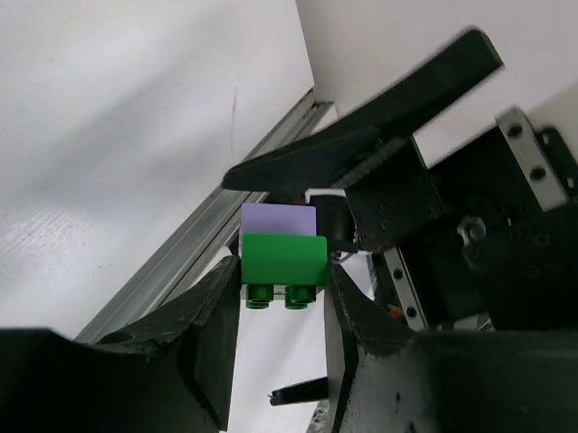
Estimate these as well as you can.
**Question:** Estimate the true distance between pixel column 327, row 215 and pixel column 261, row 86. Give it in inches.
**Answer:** 8.3 inches

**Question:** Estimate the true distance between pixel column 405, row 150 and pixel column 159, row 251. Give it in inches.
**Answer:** 12.1 inches

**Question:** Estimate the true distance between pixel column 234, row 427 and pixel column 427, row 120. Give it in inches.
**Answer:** 21.5 inches

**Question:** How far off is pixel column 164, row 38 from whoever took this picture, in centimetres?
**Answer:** 39.8 centimetres

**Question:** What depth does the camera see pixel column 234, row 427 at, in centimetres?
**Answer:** 55.8 centimetres

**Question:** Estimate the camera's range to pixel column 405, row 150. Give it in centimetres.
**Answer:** 18.8 centimetres

